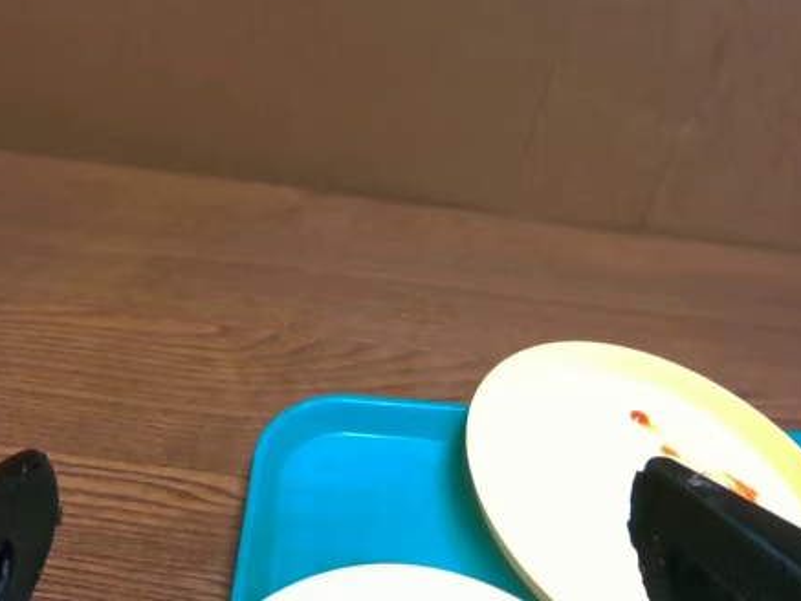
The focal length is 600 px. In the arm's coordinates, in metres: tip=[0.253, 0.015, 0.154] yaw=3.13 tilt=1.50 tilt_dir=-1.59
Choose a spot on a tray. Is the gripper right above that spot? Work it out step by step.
Tray: pixel (362, 488)
Going straight down, the gripper lands: below the image
Error right in the image ≈ 0.029 m
Error up in the image ≈ 0.137 m
Image right, in the arm's axes = (cos(yaw), sin(yaw)) = (cos(3.13), sin(3.13)) = (-1.000, 0.012)
Image up, in the arm's axes = (-sin(yaw), cos(yaw)) = (-0.012, -1.000)
Move = error right × image right + error up × image up = 0.029 × (-1.000, 0.012) + 0.137 × (-0.012, -1.000) = (-0.031, -0.137) m
Target = tip + move = (0.253, 0.015) + (-0.031, -0.137) = (0.222, -0.122) m
Distance to move = √((-0.031)² + (-0.137)²) = 0.140 m
Lined up (within 0.02 m)? 0.140 ≥ 0.02, so no
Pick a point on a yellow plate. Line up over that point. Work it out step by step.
Yellow plate: pixel (589, 407)
Going straight down, the gripper lands: below the image
Error right in the image ≈ 0.159 m
Error up in the image ≈ 0.191 m
Image right, in the arm's axes = (cos(yaw), sin(yaw)) = (cos(3.13), sin(3.13)) = (-1.000, 0.012)
Image up, in the arm's axes = (-sin(yaw), cos(yaw)) = (-0.012, -1.000)
Move = error right × image right + error up × image up = 0.159 × (-1.000, 0.012) + 0.191 × (-0.012, -1.000) = (-0.161, -0.189) m
Target = tip + move = (0.253, 0.015) + (-0.161, -0.189) = (0.092, -0.174) m
Distance to move = √((-0.161)² + (-0.189)²) = 0.248 m
Already lined up (within 0.02 m)? 0.248 ≥ 0.02, so no
